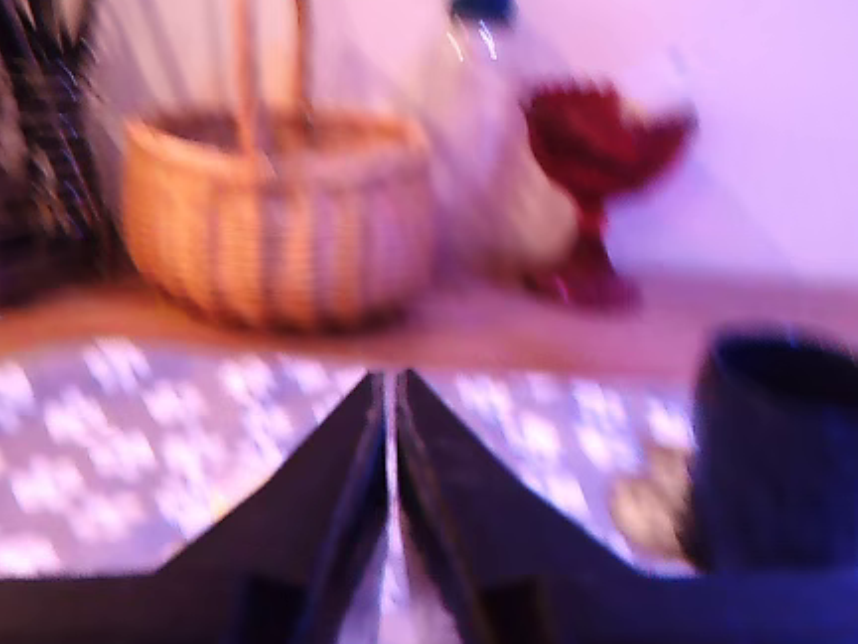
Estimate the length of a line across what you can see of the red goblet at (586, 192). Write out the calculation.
Physical span ≈ 16.3 cm
Edges: (554, 297), (617, 92)
Span in pixels = √((617 - 554)² + (297 - 92)²) = 214 px
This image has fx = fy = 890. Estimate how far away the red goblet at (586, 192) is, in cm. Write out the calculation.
Depth = focal length · physical span / span in pixels = 890 · 16.3 / 214 = 67.8 cm
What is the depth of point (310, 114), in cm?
71.8
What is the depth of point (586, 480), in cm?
47.0
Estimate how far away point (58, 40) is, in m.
0.651
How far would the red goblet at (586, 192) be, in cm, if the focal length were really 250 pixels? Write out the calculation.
Depth = focal length · physical span / span in pixels = 250 · 16.3 / 214 = 19.0 cm
